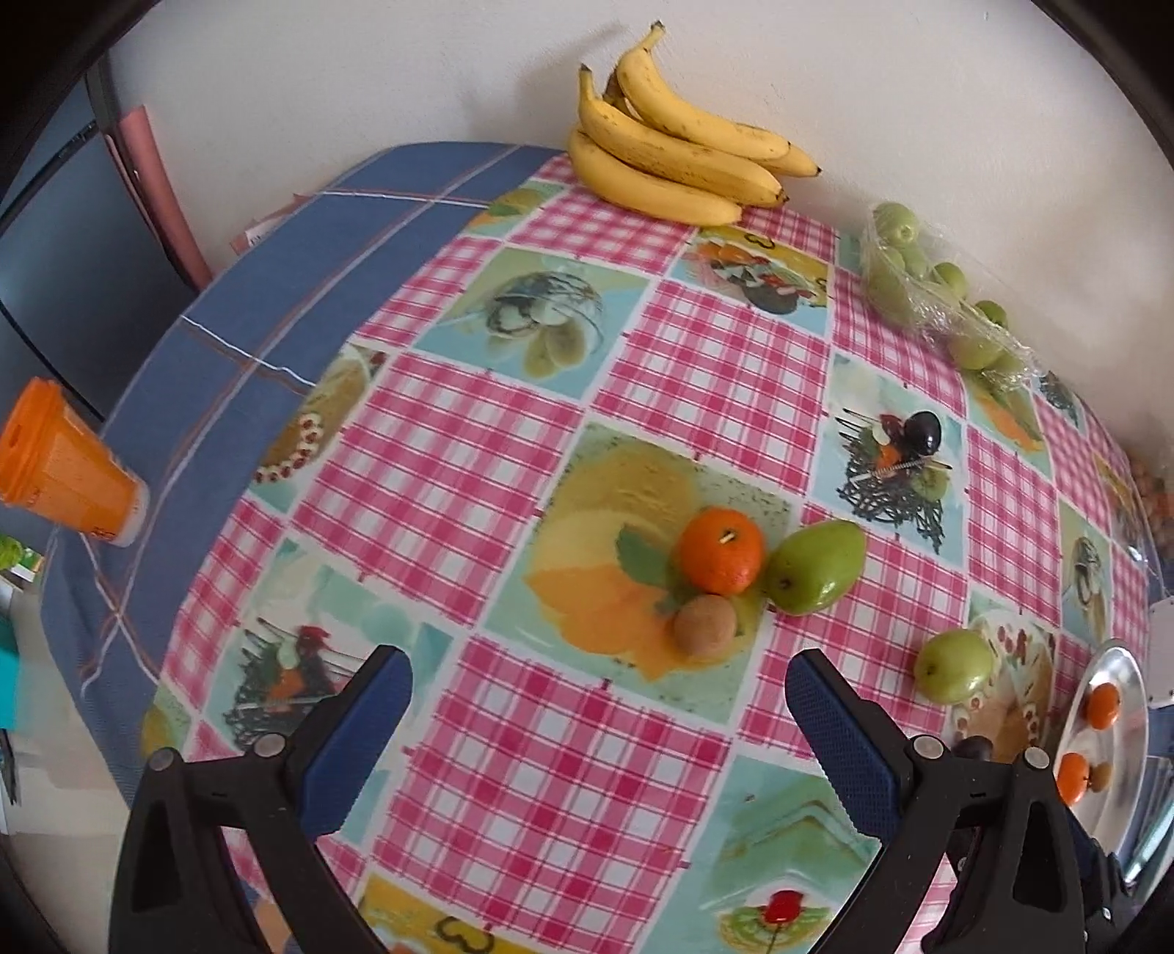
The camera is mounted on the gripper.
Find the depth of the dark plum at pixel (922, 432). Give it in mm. That's 220 mm.
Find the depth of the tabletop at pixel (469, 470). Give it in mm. That's 222 mm.
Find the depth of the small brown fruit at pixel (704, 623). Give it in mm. That's 177 mm.
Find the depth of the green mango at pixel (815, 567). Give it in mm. That's 172 mm.
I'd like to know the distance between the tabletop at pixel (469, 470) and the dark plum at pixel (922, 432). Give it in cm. Roughly 26.6 cm.
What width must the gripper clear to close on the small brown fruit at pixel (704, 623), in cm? Probably around 2.7 cm.
